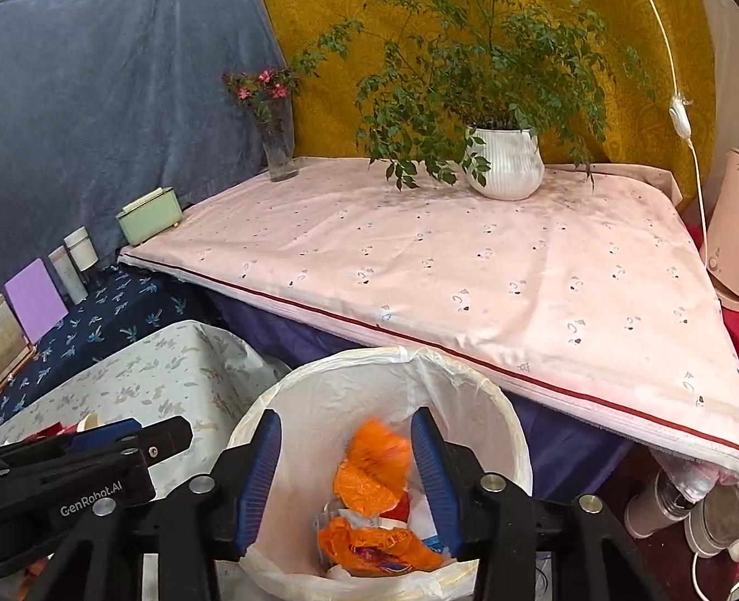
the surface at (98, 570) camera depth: 3.4 cm.
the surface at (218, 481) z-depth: 7.3 cm.
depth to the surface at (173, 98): 84.5 cm.
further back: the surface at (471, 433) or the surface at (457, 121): The surface at (457, 121).
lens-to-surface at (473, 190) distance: 65.8 cm.
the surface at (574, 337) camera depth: 27.8 cm.
